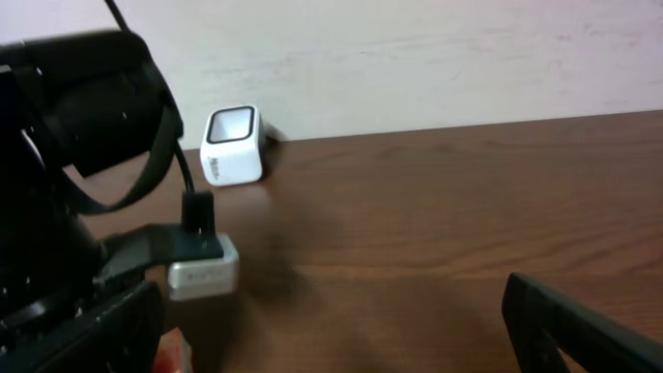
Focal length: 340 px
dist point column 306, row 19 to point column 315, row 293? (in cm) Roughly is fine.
~41 cm

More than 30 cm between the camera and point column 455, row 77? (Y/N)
Y

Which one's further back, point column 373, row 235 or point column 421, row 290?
Point column 373, row 235

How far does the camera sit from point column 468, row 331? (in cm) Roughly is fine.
~25 cm

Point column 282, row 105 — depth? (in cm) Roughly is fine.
~58 cm

